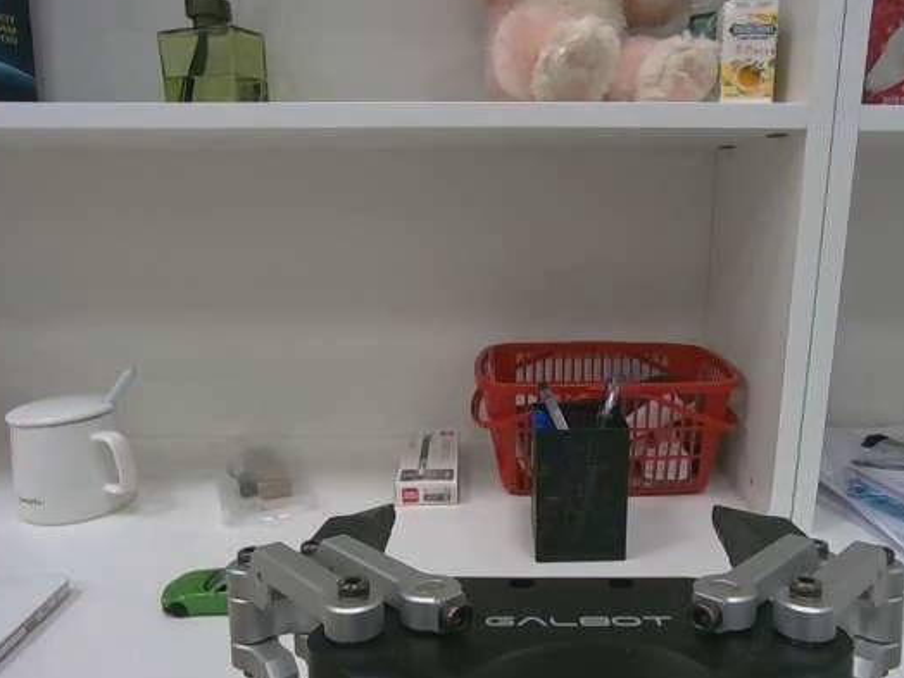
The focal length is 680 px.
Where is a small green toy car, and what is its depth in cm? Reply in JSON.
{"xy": [197, 592], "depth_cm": 45.7}
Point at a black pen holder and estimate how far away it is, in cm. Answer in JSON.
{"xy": [582, 463], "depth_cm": 51.1}
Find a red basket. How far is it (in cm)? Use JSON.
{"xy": [677, 385], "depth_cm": 60.0}
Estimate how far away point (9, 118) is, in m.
0.49
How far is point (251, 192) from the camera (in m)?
0.73
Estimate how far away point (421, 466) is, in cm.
65.6
